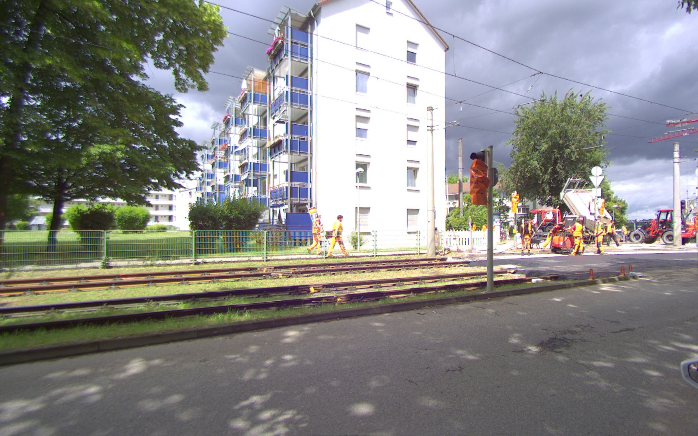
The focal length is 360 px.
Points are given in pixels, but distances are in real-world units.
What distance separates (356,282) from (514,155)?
46648mm

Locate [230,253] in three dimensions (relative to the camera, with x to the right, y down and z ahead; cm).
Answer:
(-500, 129, 1478)

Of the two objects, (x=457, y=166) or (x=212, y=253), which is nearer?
(x=212, y=253)

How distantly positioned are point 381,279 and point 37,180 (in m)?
13.7

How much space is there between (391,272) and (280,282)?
370 cm

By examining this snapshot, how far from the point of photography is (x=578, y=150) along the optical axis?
46610 mm

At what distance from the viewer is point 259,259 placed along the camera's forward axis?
13250mm

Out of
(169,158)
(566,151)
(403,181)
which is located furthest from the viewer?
(566,151)

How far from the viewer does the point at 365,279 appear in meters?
9.49

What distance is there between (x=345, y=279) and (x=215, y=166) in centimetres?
3897

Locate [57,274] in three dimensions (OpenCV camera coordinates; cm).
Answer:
(-807, 141, 981)

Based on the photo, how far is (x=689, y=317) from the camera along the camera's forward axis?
5.87 m

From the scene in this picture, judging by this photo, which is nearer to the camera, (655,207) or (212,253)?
(212,253)

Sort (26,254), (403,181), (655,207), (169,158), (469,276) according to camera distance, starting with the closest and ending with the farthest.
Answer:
(469,276), (26,254), (169,158), (403,181), (655,207)

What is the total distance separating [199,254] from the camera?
14.2 meters

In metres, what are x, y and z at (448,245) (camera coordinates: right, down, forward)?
(4.99, 1.26, 18.54)

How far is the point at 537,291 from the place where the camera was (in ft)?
25.1

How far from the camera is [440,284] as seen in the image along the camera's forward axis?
29.0ft

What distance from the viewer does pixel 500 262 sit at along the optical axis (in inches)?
557

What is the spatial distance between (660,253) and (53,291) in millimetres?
23407

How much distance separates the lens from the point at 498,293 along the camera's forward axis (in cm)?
738

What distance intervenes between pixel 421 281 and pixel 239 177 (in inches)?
967

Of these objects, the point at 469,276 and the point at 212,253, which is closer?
the point at 469,276
